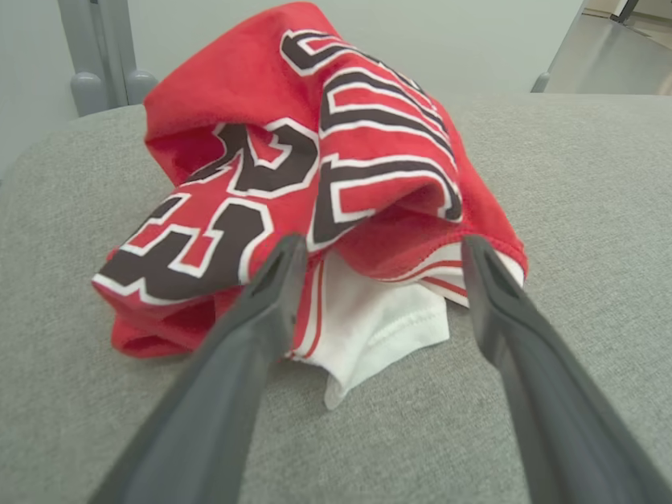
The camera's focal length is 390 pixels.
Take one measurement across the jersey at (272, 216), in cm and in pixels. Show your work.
Physical size: about 15.5 cm
Opposite edges: (182, 64), (368, 376)
Apparent size = sqrt((368 - 182)^2 + (376 - 64)^2) = 363 px
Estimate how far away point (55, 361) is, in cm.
16.8
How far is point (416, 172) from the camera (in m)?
0.11
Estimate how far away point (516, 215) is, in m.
0.27
